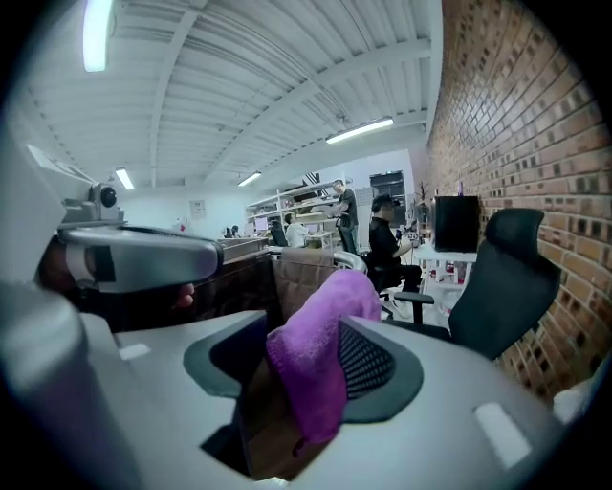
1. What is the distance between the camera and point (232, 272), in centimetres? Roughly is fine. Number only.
41
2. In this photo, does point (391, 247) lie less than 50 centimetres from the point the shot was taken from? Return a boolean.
false
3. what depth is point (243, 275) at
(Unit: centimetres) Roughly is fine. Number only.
44
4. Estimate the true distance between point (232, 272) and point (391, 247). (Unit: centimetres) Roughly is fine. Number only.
130
